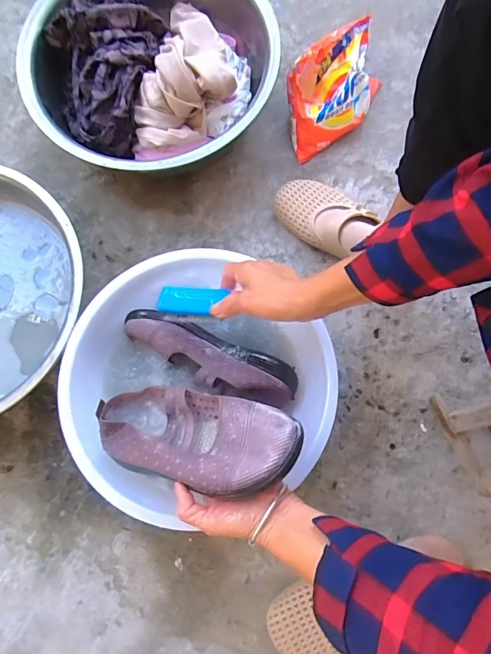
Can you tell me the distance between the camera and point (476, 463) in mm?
585

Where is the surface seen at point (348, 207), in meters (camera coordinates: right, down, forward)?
(0.160, -0.186, 0.645)

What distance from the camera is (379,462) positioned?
59.1 centimetres

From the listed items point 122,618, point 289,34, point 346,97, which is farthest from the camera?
point 289,34

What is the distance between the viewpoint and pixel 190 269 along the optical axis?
0.580 metres

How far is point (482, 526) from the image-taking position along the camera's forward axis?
570mm

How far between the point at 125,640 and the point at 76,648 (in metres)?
0.063

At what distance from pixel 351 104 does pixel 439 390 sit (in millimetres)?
477

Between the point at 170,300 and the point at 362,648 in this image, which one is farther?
the point at 170,300

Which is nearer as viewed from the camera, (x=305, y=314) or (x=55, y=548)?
(x=305, y=314)

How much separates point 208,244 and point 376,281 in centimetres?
38.4

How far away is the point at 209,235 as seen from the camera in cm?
69.7

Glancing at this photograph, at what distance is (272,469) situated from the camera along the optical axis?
0.380m

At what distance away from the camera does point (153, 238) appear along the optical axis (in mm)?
704

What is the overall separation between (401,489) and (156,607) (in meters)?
0.367

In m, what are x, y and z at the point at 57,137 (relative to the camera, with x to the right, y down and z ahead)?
(-0.271, -0.273, 0.603)

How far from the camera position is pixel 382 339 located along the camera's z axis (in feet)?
2.069

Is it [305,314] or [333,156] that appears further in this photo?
[333,156]

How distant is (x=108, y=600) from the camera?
56.3cm

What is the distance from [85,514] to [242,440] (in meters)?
0.334

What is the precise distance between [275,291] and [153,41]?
54.4 centimetres

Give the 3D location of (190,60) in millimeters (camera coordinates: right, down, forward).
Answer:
(-80, -386, 604)

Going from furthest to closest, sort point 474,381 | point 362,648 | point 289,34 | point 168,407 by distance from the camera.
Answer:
1. point 289,34
2. point 474,381
3. point 168,407
4. point 362,648
